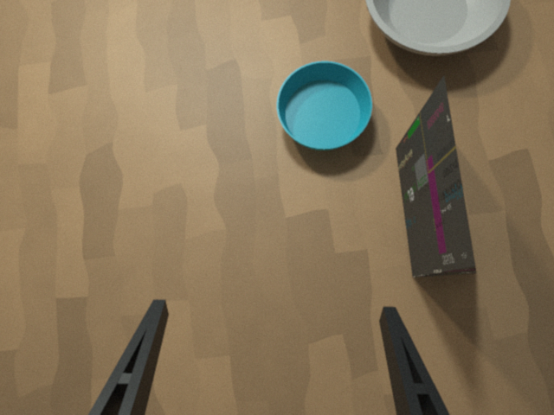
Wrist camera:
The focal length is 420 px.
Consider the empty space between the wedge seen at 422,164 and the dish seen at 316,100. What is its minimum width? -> Approximately 2.3cm.
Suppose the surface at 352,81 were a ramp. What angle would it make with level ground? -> Approximately 73°.
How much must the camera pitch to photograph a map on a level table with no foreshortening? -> Approximately 12°.
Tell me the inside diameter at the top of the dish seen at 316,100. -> Approximately 5.8cm.
